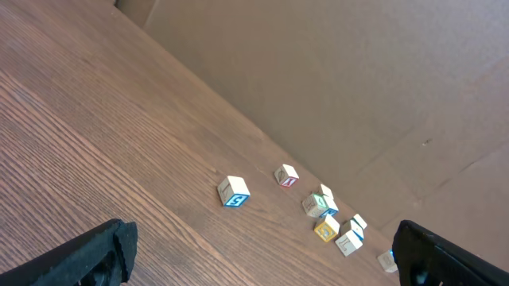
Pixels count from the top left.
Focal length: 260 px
[request] Find the depth of the cream cube at pixel <232, 189>.
[reply] 0.347 m
[request] Find the depth of the smooth butterfly cube at pixel <328, 226>.
[reply] 0.445 m
[request] Gripper needs to go left or right to reach the cream cube at pixel <232, 189>?
[reply] left
